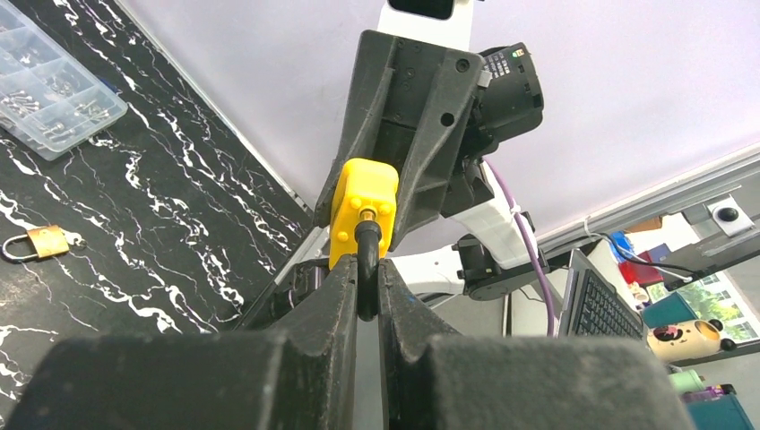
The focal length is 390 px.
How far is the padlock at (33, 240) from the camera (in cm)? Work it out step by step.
Real span ≈ 3.5 cm
Opposite edges: (31, 229), (37, 258)
Span in the image = √((37 - 31)² + (258 - 229)²) = 30 px
Depth = focal length × real span / span in the image = 390 × 3.5 / 30 = 45.5 cm
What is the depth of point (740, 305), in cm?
257.2
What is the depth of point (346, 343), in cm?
7.4
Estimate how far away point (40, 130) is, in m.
0.479
